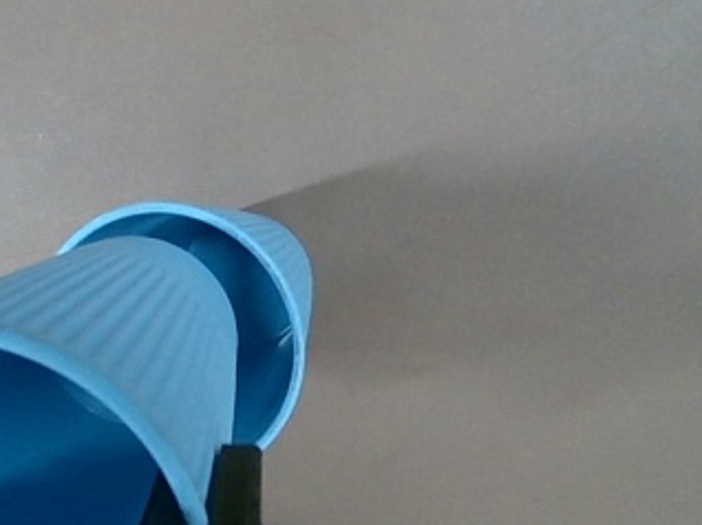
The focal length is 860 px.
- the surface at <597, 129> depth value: 32.9 centimeters
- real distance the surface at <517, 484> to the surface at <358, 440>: 6.4 centimeters
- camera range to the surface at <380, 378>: 35.0 centimeters
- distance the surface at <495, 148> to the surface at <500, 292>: 5.6 centimeters
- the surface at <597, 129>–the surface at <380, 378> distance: 12.8 centimeters
